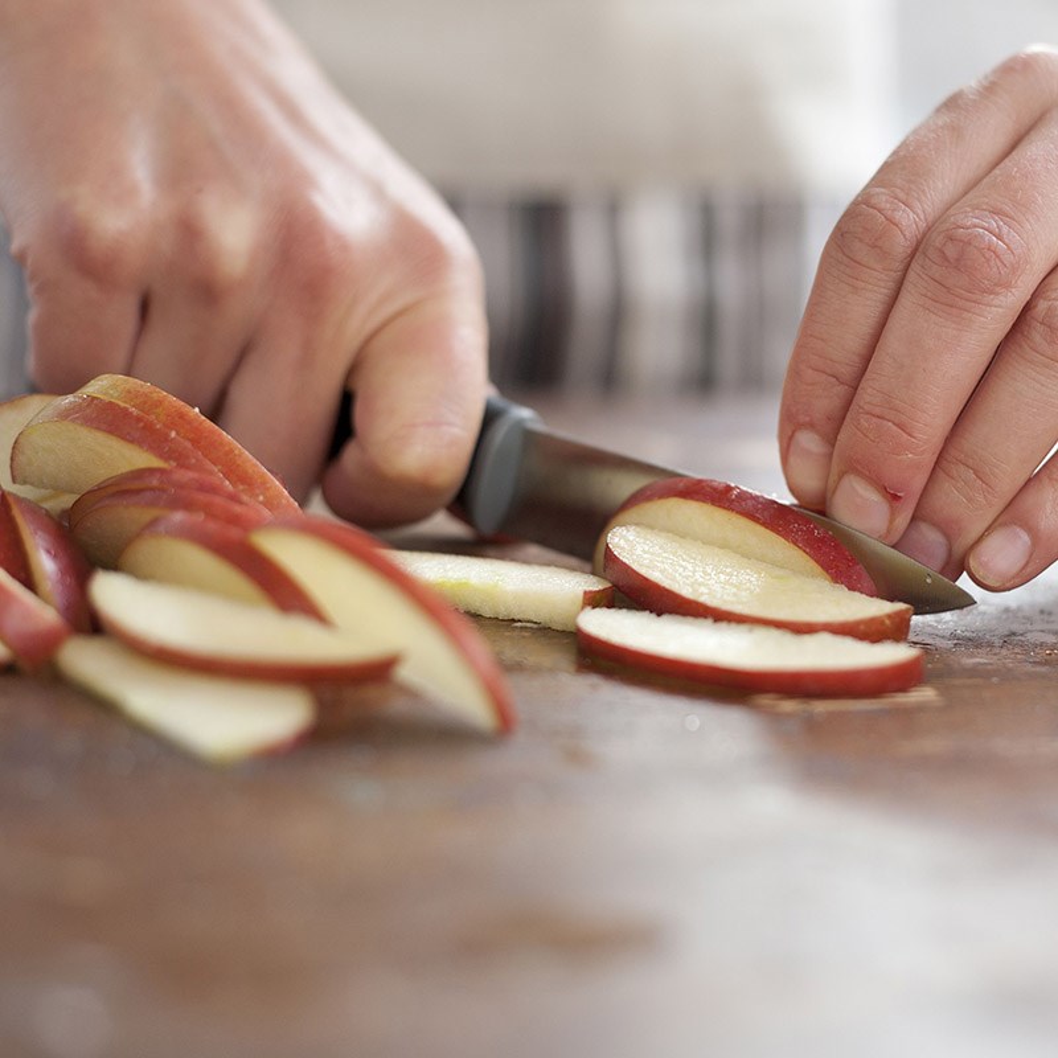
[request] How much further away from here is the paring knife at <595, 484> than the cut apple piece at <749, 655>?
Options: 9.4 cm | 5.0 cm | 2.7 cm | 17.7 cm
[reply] 9.4 cm
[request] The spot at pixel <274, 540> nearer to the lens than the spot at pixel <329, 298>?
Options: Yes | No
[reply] Yes
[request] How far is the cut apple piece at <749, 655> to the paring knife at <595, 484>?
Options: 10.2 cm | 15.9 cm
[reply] 10.2 cm
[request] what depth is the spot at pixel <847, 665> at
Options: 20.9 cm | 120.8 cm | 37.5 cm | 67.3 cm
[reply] 37.5 cm
